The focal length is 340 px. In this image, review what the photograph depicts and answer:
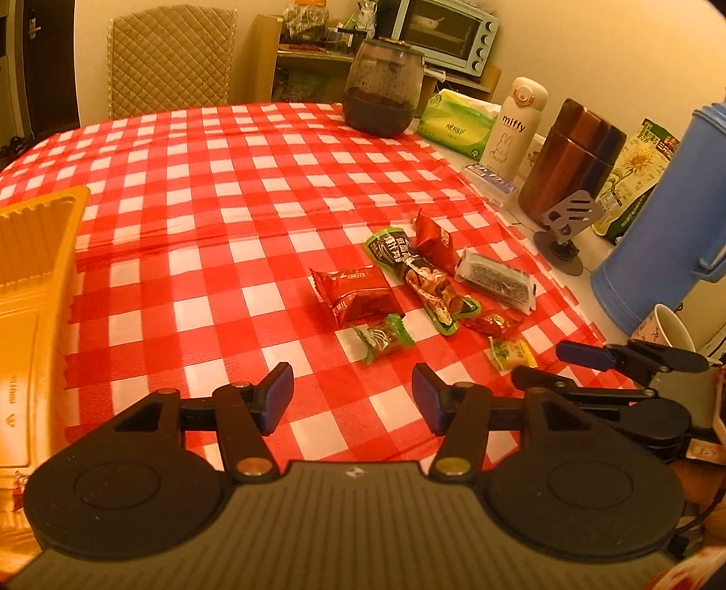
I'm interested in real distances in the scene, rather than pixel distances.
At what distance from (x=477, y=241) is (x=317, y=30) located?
102.5 centimetres

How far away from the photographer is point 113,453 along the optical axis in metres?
0.054

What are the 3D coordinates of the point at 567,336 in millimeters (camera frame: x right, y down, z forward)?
(222, 51, 297)

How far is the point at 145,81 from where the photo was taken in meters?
0.784

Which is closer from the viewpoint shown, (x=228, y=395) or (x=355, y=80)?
(x=228, y=395)

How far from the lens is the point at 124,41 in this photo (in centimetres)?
64.9

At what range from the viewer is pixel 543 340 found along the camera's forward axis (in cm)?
28.7

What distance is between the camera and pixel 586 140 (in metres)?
0.352

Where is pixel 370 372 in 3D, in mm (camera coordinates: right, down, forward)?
(12, 60, 231)

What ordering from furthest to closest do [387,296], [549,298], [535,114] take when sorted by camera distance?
1. [535,114]
2. [549,298]
3. [387,296]

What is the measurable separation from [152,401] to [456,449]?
8.3cm

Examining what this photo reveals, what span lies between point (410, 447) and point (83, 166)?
19.48 inches

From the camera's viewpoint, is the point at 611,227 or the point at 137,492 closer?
the point at 137,492

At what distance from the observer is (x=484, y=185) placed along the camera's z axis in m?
0.444

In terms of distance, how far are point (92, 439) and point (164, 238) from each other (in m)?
0.255

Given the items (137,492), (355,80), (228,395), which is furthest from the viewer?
(355,80)

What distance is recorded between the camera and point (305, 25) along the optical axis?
89.0 cm

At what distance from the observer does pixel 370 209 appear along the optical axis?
36.4 centimetres

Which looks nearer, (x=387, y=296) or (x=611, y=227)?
(x=387, y=296)

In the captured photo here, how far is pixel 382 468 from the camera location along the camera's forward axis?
2.37 inches

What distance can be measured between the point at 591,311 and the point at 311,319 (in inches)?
13.43

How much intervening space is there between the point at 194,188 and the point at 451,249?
280 millimetres

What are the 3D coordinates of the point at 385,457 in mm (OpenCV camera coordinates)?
(20, 105, 190)
